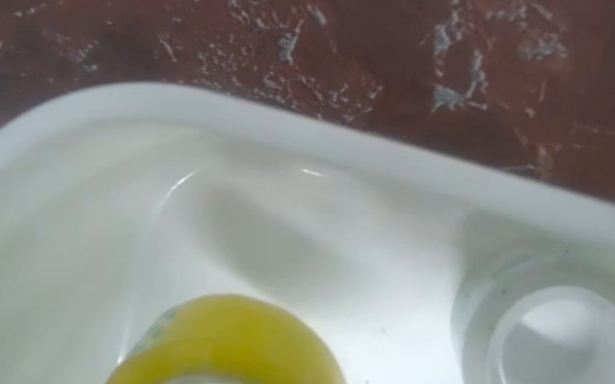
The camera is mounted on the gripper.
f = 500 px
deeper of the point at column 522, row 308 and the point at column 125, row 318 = the point at column 125, row 318
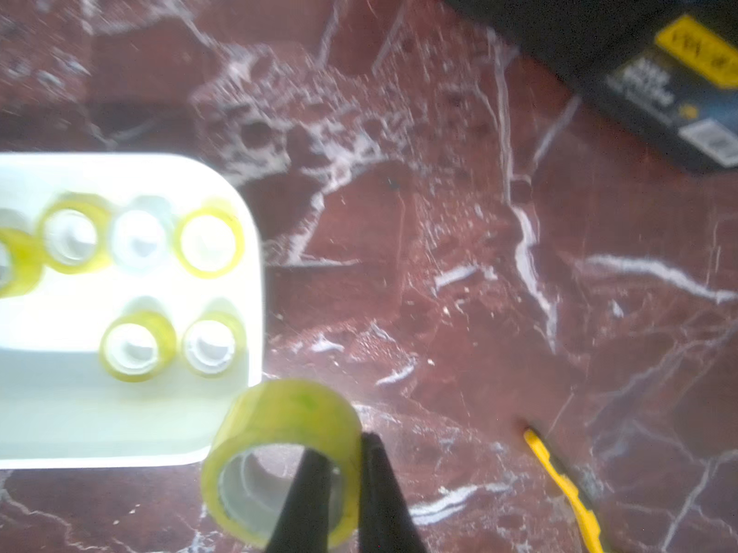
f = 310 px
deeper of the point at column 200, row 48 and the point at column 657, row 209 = the point at column 657, row 209
